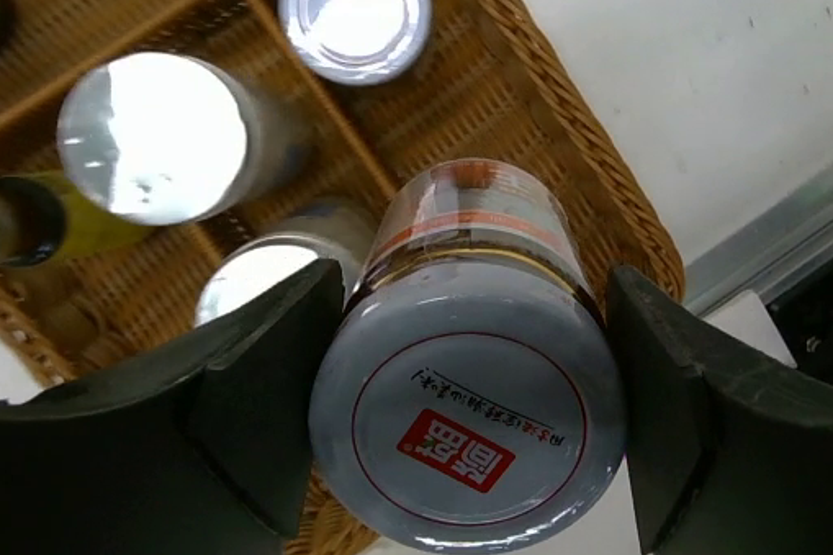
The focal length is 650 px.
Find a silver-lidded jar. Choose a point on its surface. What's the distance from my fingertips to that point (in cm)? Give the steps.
Where the fingertips would meet: at (473, 278), depth ≈ 14.9 cm
Silver-lidded jar: at (169, 141), depth ≈ 20.8 cm
Ahead = object depth - fingertip depth = 20.8 - 14.9 = 5.9 cm
Right of the fingertips ≈ -10.1 cm
Down from the fingertips ≈ -3.8 cm
Straight-line distance = √(ahead² + right² + down²) = √(5.9² + (-10.1)² + (-3.8)²) = 12.3 cm
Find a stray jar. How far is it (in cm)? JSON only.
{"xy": [467, 411], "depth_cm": 11.0}
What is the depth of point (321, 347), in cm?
13.2
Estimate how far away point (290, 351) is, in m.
0.114
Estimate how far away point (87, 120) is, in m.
0.205
